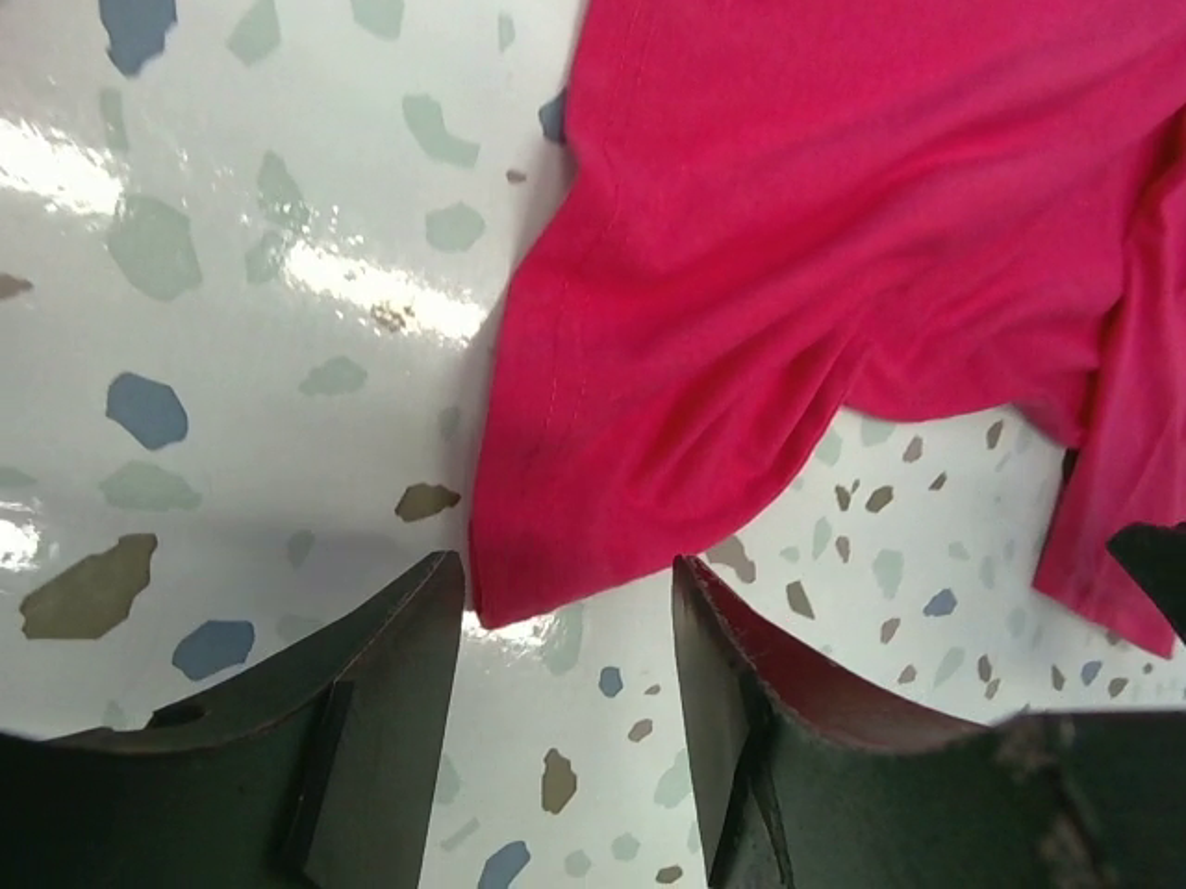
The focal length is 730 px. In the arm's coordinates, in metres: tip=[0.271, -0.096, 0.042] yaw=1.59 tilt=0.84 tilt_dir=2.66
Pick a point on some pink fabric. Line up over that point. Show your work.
Pink fabric: at (908, 208)
Going straight down, the gripper lands at: (504, 533)
Gap right in the picture: about 0.135 m
Gap up in the picture: about 0.090 m
Picture right, in the arm's axes = (cos(yaw), sin(yaw)) = (cos(1.59), sin(1.59)) = (-0.019, 1.000)
Picture up, in the arm's axes = (-sin(yaw), cos(yaw)) = (-1.000, -0.019)
Move = gap right * picture right + gap up * picture up = 0.135 * (-0.019, 1.000) + 0.090 * (-1.000, -0.019) = (-0.093, 0.133) m
Goal = tip + move = (0.271, -0.096) + (-0.093, 0.133) = (0.178, 0.037) m
Length of the move = sqrt((-0.093)^2 + 0.133^2) = 0.162 m
Already lined up (within 0.02 m)? 0.162 >= 0.02, so no
